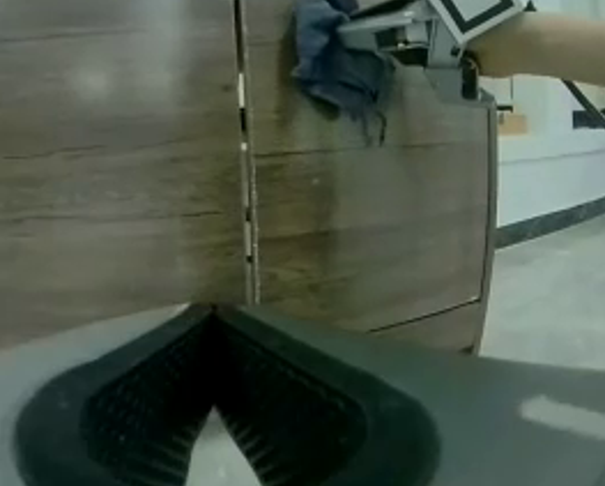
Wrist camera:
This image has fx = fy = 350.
Does the spot at (83, 104) or the spot at (90, 316) sit farther from the camera? Reply in plain English.

The spot at (90, 316).

Does the spot at (104, 127) or the spot at (458, 116) sit farther from the camera? Reply in plain English.

The spot at (458, 116).

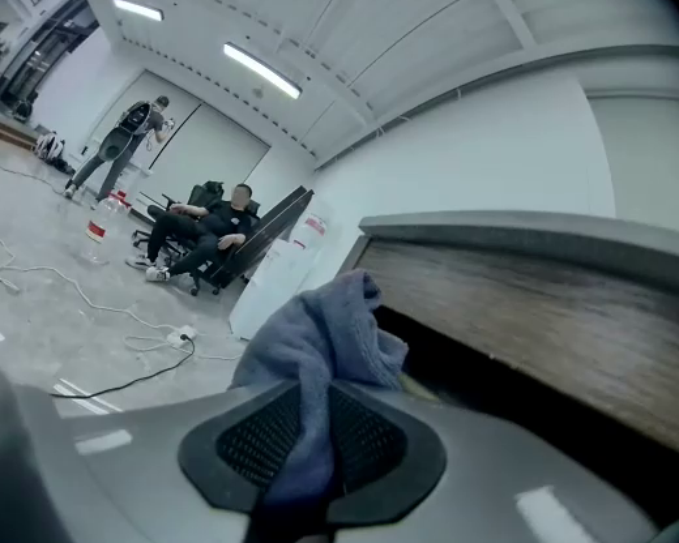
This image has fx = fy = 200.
Does the spot at (213, 350) or the spot at (341, 162) sit farther from the camera? Reply in plain English.

The spot at (341, 162).

Does the spot at (370, 192) or the spot at (226, 146) sit farther from the camera? Reply in plain English.

The spot at (226, 146).

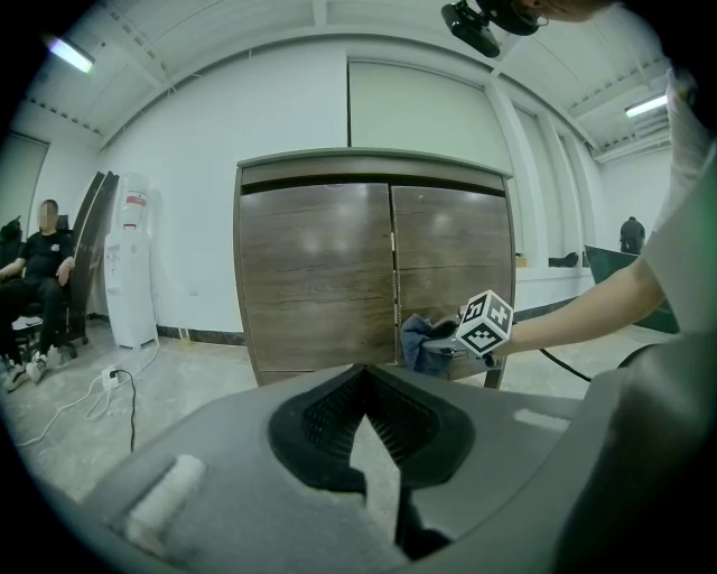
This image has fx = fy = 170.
Does the spot at (300, 146) or the cloth located at (415, 342) sit farther from the camera? Reply in plain English.

The spot at (300, 146).

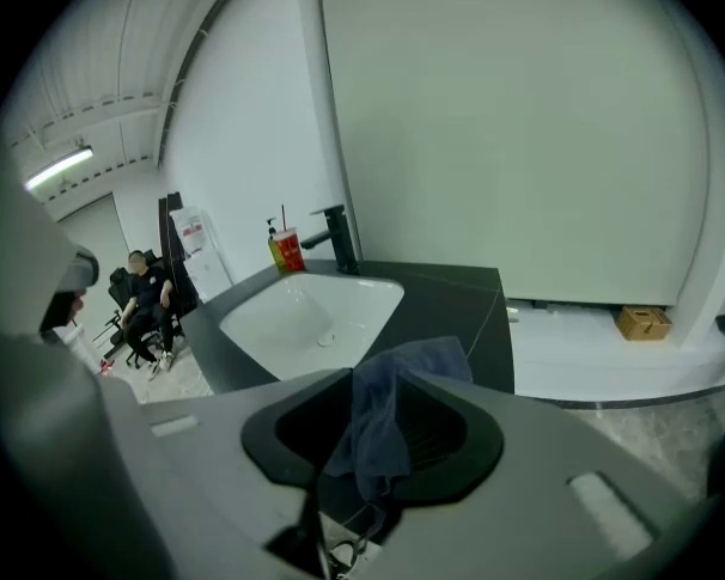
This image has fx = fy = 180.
Does the spot at (433, 168) or the spot at (406, 199) sit farther from the camera? Reply in plain English.

The spot at (406, 199).

